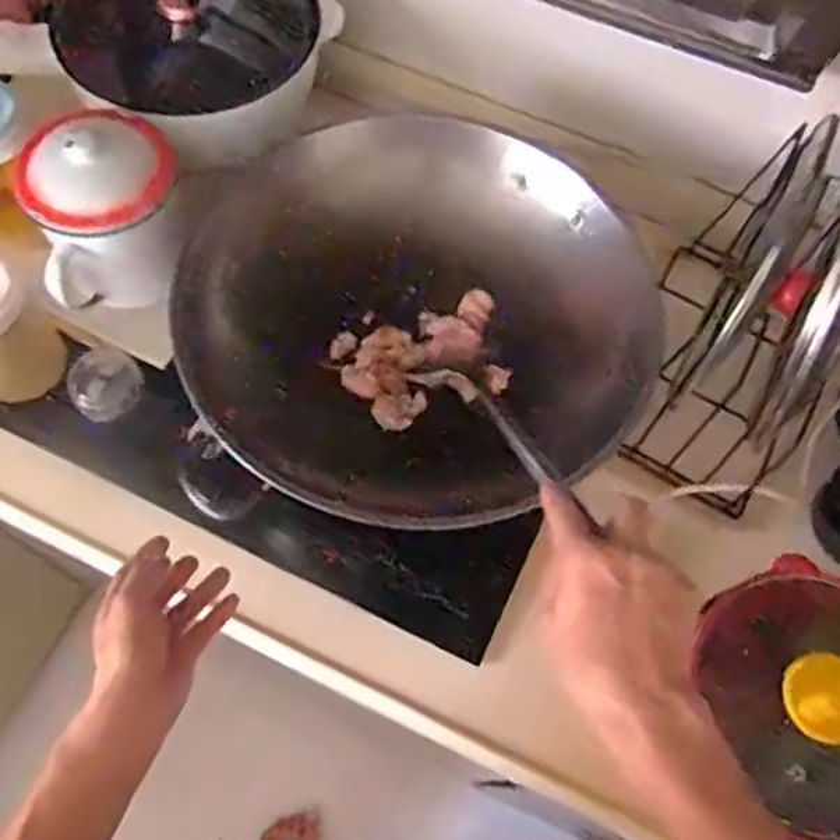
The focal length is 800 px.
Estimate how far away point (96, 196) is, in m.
0.615
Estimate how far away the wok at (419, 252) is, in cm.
66.4
